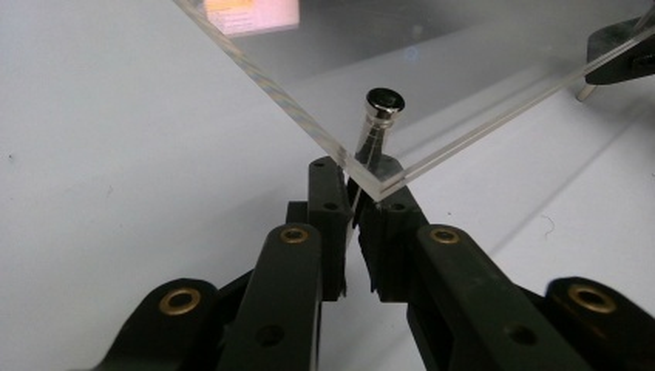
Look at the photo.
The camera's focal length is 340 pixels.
> The point at (125, 235): more than 27 cm from the lens or not? (yes/no)
No
> How far are the point at (278, 246) and the point at (439, 90) from each other? Round it. Tell me briefly.
Looks like 16 cm.
> Which one is more in the foreground, the point at (209, 263) or the point at (439, 90)? Tell me briefly.
The nearer one is the point at (209, 263).
> Work out how far the point at (263, 156) is from the camera's viewpoint. Round it. Tell me briefly.
I'd say 14 cm.
> For this image, determine the depth of the point at (257, 90). Round it. Tell me briefly.
Maybe 16 cm.
> I'd like the distance from the camera to the point at (496, 180). Round it. Tell me briefly.
Depth: 17 cm.
> What's the depth to the point at (278, 246)? Round it. Tell me briefly.
Approximately 7 cm.
> What's the distance between the point at (263, 156) and the point at (257, 90)? Round it. Tell me briefly.
That's roughly 4 cm.
